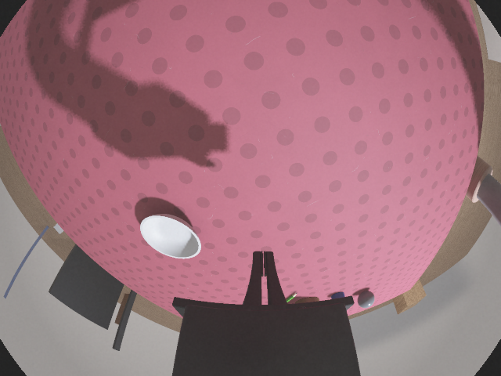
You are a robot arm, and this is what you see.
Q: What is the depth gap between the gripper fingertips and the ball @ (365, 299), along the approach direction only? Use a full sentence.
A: The axial distance from the jaws to the ball @ (365, 299) is 0.05m.
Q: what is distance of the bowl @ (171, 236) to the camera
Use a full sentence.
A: As far as I can tell, the bowl @ (171, 236) is 0.22m from the camera.
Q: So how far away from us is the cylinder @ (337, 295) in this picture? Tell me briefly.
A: The camera depth at the cylinder @ (337, 295) is 0.33m.
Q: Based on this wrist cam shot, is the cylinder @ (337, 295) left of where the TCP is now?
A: no
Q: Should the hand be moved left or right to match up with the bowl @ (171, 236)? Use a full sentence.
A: The side of the gripper that the bowl @ (171, 236) is on is the left.
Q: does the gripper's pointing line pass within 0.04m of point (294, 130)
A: no
